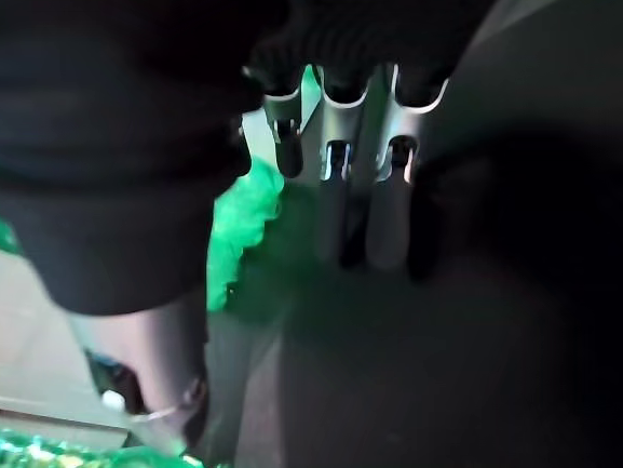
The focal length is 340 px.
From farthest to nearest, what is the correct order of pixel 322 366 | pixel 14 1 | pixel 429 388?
1. pixel 322 366
2. pixel 429 388
3. pixel 14 1

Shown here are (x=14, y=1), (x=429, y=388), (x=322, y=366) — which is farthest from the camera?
(x=322, y=366)

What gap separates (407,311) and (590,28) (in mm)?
86

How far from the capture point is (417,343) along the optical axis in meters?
0.094

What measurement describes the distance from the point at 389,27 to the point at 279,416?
0.120m

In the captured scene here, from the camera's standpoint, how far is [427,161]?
120mm

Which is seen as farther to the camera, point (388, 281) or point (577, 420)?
point (388, 281)

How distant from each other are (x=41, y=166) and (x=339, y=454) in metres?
0.101

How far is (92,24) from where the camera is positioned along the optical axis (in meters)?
0.038

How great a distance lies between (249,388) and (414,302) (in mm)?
82

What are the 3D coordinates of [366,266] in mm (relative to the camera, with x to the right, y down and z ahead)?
(19, 11, 120)

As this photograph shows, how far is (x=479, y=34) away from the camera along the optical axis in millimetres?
126

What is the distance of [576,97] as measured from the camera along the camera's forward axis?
89 mm

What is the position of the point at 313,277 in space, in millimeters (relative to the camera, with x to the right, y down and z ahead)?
(1, 18, 140)

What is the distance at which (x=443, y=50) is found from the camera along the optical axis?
0.072 metres

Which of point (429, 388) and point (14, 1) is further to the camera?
point (429, 388)

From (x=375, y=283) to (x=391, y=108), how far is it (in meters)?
0.054

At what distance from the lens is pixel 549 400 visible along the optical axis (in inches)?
2.65

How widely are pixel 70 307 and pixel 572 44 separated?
133 mm

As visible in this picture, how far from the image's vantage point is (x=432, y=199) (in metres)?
0.111

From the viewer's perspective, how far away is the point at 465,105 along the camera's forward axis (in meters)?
0.116

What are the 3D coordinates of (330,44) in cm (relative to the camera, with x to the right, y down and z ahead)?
(0.3, -3.4, 6.5)
